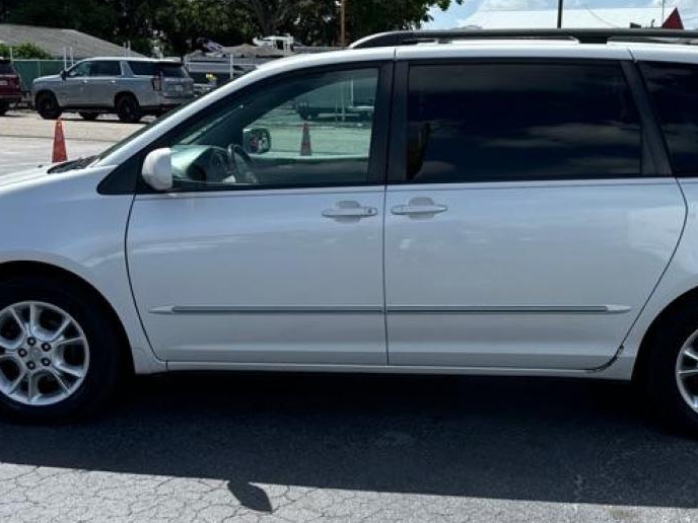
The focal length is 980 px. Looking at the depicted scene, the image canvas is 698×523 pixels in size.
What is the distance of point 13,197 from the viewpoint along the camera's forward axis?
466 centimetres

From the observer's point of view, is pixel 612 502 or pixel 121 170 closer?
pixel 612 502

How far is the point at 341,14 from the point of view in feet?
175

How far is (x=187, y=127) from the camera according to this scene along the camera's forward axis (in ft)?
15.0

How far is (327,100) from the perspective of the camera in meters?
4.69

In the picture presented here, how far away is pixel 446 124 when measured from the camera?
438cm

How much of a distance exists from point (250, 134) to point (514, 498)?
6.68 ft

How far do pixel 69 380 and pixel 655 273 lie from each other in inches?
108

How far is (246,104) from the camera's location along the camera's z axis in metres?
4.59

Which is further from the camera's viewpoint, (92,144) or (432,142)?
(92,144)

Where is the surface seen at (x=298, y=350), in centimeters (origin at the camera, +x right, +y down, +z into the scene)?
(-22, 40, 451)

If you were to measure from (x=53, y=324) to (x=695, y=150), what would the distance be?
3.05 meters

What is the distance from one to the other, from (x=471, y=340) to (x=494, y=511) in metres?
0.85

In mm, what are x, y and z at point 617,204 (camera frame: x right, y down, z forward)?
(1176, -251, 4220)

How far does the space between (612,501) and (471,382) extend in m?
1.58

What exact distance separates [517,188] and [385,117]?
0.68m

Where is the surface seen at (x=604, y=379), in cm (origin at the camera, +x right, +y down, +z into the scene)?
(125, 58, 473)

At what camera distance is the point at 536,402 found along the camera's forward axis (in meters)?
5.02

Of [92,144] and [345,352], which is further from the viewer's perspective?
[92,144]

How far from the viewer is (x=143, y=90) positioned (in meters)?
30.5

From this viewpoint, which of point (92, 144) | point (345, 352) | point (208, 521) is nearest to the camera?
point (208, 521)

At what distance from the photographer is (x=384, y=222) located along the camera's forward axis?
14.2 feet

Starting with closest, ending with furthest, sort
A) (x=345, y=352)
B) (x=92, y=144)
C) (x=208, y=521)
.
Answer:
(x=208, y=521), (x=345, y=352), (x=92, y=144)
